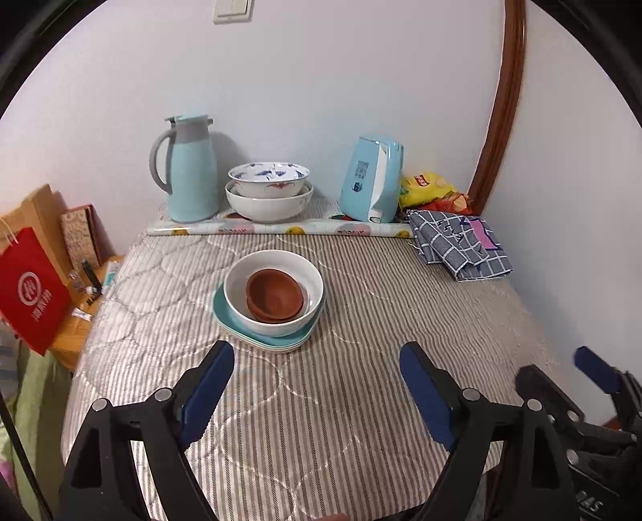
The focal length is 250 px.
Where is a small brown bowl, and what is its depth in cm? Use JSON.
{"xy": [275, 297], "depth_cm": 30.8}
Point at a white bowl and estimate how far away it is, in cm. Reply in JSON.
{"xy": [297, 266], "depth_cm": 32.9}
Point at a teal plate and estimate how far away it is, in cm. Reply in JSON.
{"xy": [288, 342], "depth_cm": 28.7}
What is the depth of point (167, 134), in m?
0.362
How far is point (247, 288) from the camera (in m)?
0.283
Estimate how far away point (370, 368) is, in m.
0.307
